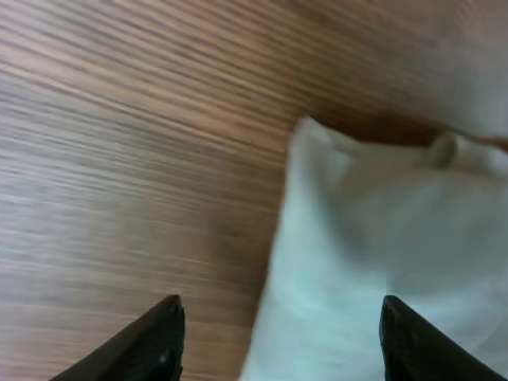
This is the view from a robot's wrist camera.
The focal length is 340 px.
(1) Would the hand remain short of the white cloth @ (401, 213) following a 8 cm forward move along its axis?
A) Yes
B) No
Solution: B) No
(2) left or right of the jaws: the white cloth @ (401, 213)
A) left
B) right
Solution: B) right
